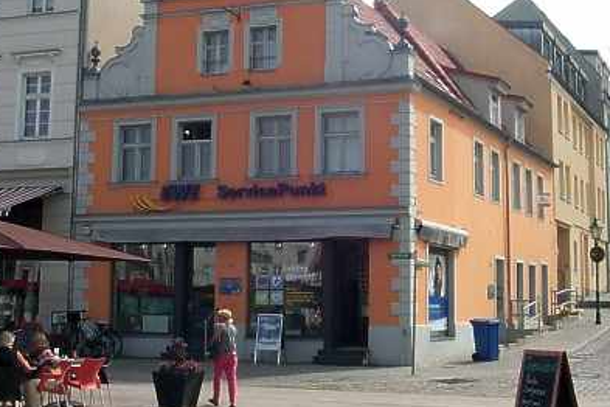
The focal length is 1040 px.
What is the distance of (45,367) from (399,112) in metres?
12.3

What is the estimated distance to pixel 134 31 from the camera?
28.3 meters

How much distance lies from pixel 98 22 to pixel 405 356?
13285 mm

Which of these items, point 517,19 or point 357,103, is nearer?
point 357,103

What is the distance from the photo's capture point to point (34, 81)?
2987 centimetres

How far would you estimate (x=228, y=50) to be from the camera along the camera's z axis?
27.3 m

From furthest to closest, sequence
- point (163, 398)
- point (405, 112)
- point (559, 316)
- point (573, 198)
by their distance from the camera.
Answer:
point (573, 198)
point (559, 316)
point (405, 112)
point (163, 398)

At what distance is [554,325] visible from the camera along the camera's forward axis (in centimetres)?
3575

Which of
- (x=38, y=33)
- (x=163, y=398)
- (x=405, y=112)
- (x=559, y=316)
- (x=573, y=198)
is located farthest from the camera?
(x=573, y=198)

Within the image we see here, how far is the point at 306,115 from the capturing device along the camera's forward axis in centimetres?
2609

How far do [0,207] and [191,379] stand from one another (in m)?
12.8

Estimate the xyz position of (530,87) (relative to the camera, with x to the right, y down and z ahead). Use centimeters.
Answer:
(835, -429, 3837)

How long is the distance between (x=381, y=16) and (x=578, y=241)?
19.1 m

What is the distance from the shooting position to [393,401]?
1778 centimetres

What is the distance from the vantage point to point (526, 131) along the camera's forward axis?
39.0 metres

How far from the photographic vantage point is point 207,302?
26.9 m

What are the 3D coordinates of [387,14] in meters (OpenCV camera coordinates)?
(2.65, -6.08, 33.40)

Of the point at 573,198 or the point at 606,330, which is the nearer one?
the point at 606,330

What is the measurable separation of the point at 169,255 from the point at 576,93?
82.7ft

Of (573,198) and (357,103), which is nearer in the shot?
(357,103)

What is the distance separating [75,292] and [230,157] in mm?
5680

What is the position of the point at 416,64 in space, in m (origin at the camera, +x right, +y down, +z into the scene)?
(2.92, -3.63, 27.08)

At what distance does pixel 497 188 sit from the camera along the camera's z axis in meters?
32.4
